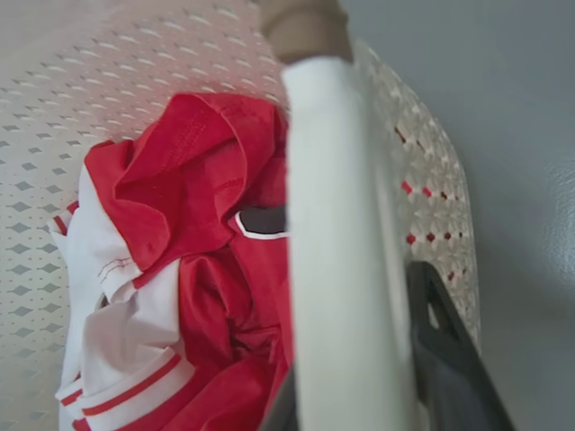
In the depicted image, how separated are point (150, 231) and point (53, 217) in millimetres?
91

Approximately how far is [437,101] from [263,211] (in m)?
0.105

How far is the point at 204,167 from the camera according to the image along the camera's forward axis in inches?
8.54

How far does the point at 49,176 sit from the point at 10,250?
0.152 ft

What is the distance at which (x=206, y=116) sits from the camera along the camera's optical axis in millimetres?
202

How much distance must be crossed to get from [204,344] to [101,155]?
0.110 meters

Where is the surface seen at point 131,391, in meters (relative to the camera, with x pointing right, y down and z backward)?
(-0.062, 0.072, -0.188)

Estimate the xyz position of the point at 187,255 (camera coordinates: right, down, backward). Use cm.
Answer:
(-4.5, 1.9, -21.7)

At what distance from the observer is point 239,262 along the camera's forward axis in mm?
211

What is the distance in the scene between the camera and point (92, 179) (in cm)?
24.1

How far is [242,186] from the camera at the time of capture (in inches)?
7.80

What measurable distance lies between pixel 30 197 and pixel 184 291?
0.398 ft

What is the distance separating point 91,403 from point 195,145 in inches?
4.55

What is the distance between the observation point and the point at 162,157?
21.4 centimetres

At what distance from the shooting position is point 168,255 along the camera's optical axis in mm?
218

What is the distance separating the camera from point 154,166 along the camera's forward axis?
0.217 m

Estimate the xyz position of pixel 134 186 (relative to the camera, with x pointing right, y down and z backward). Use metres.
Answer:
(-0.068, -0.013, -0.220)

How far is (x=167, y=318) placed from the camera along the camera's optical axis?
206 millimetres
